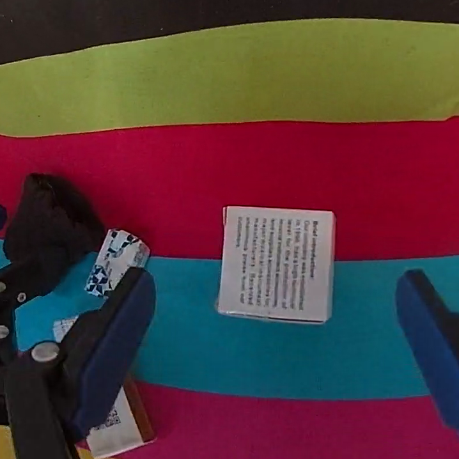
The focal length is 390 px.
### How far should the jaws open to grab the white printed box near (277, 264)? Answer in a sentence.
From the image, the width of the white printed box near (277, 264) is estimated at 40 millimetres.

